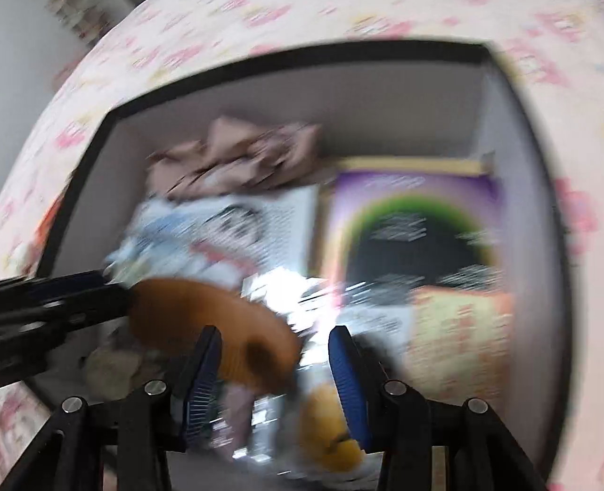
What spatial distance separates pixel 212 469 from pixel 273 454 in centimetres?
6.6

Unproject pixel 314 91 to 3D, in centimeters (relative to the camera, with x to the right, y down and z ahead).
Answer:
(1.0, -9.9, 16.9)

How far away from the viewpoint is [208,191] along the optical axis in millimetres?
199

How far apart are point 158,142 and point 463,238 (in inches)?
10.00

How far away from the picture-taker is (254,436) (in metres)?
0.13

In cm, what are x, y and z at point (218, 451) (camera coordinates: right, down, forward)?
(-4.2, 11.2, 12.4)

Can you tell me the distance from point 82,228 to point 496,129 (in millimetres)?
304

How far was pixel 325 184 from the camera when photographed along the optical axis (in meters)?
0.18

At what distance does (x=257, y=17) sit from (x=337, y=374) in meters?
0.50

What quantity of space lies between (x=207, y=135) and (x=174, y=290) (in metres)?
0.14

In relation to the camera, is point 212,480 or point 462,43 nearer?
point 462,43

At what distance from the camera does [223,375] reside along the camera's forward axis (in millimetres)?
137

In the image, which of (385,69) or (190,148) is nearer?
(385,69)

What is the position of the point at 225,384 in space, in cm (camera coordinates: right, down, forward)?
(-3.9, 7.4, 13.9)

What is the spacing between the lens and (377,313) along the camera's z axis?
140 millimetres

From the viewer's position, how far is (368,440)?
0.07 m

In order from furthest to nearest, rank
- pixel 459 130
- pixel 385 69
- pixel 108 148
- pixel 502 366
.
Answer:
pixel 108 148, pixel 459 130, pixel 385 69, pixel 502 366

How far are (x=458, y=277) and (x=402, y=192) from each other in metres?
0.06

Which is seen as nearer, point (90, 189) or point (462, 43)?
point (462, 43)

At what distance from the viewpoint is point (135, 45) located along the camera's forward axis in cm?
51.1

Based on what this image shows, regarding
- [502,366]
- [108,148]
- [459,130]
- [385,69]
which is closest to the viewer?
[502,366]

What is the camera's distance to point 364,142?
0.20 metres

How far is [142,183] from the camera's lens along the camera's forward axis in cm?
24.6
